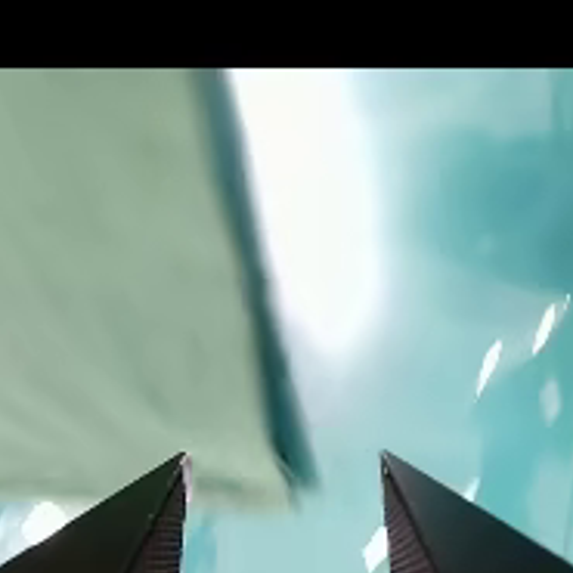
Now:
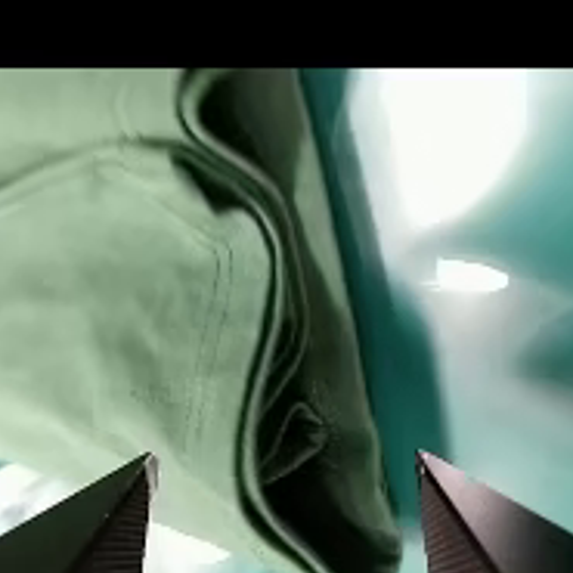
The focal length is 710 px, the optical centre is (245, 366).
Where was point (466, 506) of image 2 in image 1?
on the gripper
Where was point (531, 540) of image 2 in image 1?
on the gripper
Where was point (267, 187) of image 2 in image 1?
out of view
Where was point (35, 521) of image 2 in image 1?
on the gripper
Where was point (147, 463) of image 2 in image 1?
on the gripper
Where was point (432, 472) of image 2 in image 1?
on the gripper
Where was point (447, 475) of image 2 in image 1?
on the gripper
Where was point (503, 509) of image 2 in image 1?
on the gripper
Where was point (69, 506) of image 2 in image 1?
on the gripper
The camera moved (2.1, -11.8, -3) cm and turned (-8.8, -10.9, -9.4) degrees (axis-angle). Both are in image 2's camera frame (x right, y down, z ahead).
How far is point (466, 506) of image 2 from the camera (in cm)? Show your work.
In image 1: it moves with the camera, so can't triangulate
Estimated depth ≈ 13.6 cm
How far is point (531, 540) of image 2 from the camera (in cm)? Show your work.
In image 1: it moves with the camera, so can't triangulate
Estimated depth ≈ 11.9 cm
